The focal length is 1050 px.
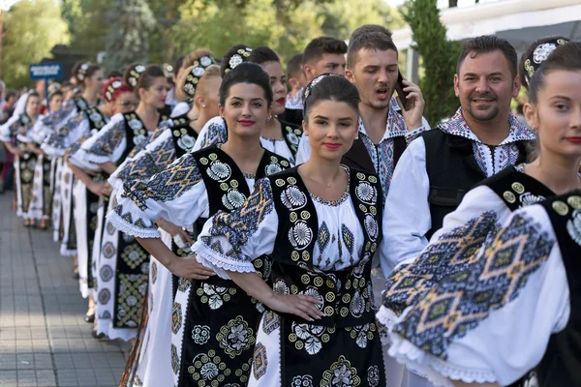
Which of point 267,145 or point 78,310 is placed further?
point 78,310

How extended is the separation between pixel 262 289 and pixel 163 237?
2.43 m

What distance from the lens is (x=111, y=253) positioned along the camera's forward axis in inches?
326

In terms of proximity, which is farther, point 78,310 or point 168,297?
point 78,310

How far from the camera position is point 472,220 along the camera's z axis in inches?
110

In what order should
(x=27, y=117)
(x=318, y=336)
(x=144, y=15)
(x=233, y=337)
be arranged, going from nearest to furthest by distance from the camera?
1. (x=318, y=336)
2. (x=233, y=337)
3. (x=27, y=117)
4. (x=144, y=15)

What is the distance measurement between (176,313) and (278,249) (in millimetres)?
1269

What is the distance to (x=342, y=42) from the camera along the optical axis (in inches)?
289

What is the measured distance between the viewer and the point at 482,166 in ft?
13.7

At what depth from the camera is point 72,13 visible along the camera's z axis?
56969 mm

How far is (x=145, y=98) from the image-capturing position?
8461mm

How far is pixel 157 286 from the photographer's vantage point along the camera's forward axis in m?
6.00

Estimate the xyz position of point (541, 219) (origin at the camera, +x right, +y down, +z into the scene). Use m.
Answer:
(0.60, 0.06, 2.51)

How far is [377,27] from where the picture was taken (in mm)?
5578

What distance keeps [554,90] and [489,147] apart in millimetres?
1491

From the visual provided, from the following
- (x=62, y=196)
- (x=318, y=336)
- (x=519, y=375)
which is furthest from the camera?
(x=62, y=196)

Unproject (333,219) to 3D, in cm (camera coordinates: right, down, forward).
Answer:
(16, 10, 401)

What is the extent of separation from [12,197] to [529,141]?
1891cm

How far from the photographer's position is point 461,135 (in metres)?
4.19

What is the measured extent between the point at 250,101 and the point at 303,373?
1.55 meters

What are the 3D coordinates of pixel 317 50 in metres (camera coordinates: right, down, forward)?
(0.19, -0.99, 7.30)

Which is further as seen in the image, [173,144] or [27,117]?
[27,117]

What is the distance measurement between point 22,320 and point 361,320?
19.5 feet
